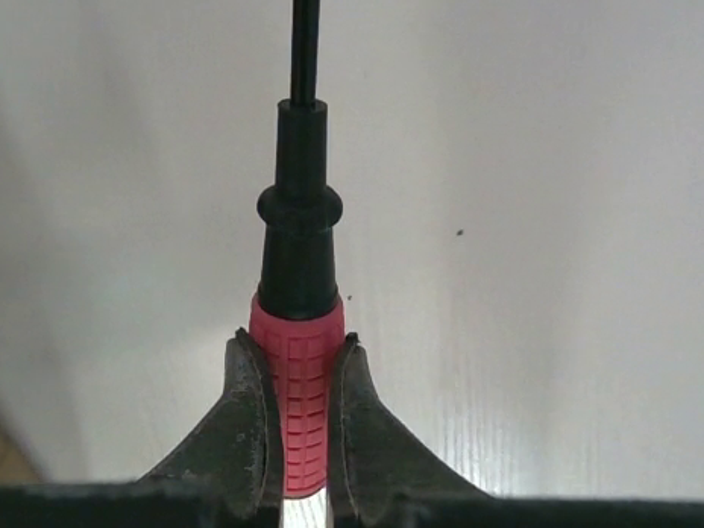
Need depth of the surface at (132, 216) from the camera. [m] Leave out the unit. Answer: 0.285
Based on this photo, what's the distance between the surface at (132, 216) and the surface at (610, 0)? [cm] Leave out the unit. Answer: 21.4
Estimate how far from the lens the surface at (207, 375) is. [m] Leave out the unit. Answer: 0.320
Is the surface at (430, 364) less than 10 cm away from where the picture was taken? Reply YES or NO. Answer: NO
